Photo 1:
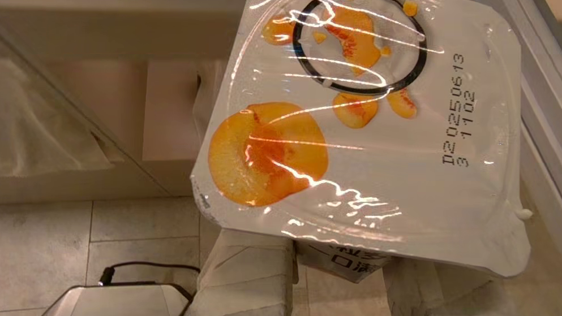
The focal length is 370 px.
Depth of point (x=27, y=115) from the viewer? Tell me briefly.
Maybe 27.7 inches.
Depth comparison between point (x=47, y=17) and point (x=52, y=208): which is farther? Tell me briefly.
Point (x=52, y=208) is deeper.
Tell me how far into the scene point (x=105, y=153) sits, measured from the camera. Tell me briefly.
It's roughly 31.8 inches from the lens.
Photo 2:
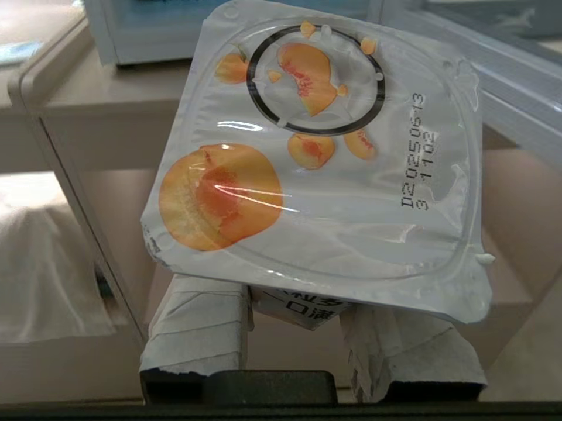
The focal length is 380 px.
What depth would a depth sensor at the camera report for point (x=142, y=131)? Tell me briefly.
18.3 inches from the camera.
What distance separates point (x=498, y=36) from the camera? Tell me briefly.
Approximately 13.8 inches.
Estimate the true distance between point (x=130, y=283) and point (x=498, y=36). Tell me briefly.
My estimate is 26.3 inches.
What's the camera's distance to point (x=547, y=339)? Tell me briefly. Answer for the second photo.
Point (x=547, y=339) sits about 50.7 inches away.
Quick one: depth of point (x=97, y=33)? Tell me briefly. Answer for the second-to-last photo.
Its depth is about 15.0 inches.
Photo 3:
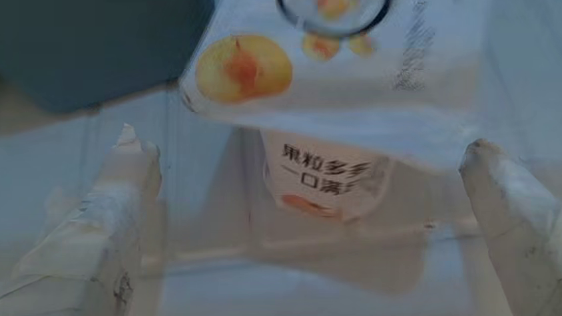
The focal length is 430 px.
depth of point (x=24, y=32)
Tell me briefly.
Roughly 6.2 inches.
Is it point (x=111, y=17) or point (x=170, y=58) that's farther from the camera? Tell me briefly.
Point (x=170, y=58) is deeper.
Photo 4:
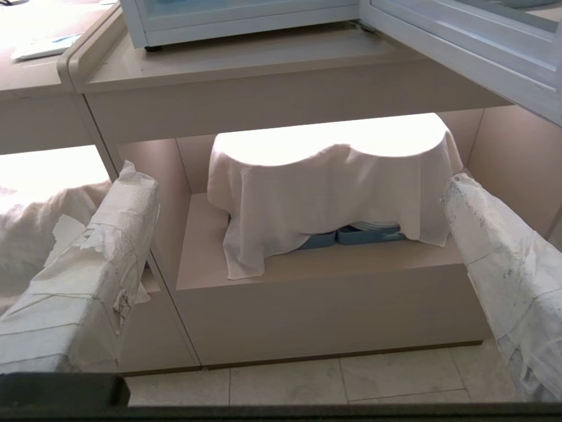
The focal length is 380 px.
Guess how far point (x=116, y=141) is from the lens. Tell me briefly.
Close to 23.7 inches.
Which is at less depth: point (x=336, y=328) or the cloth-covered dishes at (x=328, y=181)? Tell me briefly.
The cloth-covered dishes at (x=328, y=181), I think.
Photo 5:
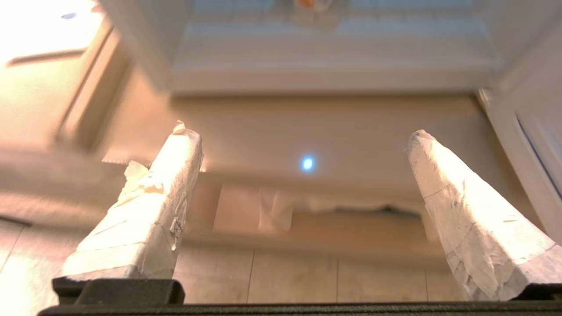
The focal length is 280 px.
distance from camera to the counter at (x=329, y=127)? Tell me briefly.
Somewhere near 11.8 inches.
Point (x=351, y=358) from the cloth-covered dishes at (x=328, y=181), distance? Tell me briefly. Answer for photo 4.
23.9 inches or so.
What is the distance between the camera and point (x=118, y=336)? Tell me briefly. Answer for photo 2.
It's about 31.4 inches away.
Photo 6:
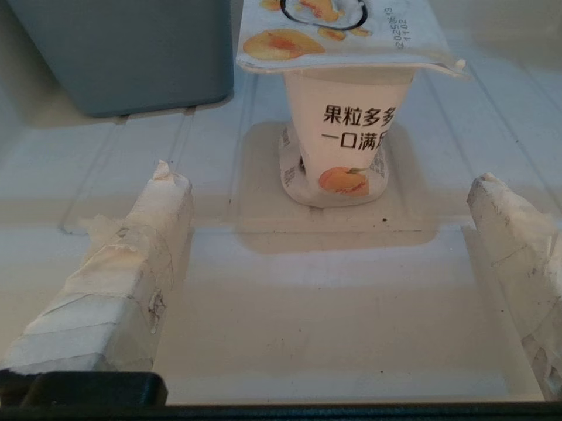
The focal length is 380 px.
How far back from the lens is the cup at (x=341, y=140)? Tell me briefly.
Roughly 5.3 inches.
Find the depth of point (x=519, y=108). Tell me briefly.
Point (x=519, y=108) sits about 7.7 inches away.
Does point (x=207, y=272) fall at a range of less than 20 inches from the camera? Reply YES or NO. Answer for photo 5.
NO
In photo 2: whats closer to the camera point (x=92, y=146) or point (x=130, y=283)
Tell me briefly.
I'd say point (x=92, y=146).
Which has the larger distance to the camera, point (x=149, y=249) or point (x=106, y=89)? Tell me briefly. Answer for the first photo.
That's point (x=149, y=249).
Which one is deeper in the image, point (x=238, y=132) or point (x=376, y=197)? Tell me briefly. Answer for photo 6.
My answer is point (x=238, y=132).
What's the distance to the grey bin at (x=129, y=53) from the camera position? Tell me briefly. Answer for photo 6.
7.4 inches.
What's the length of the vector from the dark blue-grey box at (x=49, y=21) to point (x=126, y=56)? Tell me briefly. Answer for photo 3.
1.2 inches
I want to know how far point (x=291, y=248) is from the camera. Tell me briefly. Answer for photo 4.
Its depth is about 35.8 inches.
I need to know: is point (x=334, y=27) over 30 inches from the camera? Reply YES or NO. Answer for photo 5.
NO
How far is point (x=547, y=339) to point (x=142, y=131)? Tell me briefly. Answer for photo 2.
56.3 inches
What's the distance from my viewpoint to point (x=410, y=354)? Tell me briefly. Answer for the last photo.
Close to 4.3 inches.
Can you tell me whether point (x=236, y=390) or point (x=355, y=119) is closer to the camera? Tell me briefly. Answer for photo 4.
It looks like point (x=355, y=119) is nearer.
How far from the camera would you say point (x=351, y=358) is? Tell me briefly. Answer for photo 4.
Point (x=351, y=358) sits about 44.9 inches away.
